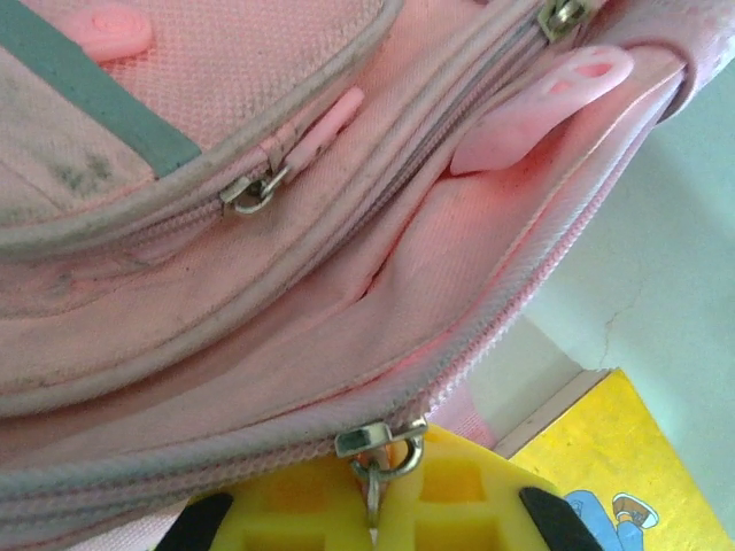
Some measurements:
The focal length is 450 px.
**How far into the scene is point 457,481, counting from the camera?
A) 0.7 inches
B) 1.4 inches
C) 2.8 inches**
C

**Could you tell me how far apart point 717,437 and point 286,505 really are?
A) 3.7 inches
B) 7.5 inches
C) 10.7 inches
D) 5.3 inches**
C

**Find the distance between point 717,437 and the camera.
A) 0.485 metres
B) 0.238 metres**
B

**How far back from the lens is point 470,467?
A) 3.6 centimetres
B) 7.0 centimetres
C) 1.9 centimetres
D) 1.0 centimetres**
B

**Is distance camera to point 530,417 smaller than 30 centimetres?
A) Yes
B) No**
A

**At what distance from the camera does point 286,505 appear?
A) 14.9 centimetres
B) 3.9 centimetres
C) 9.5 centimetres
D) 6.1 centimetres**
D

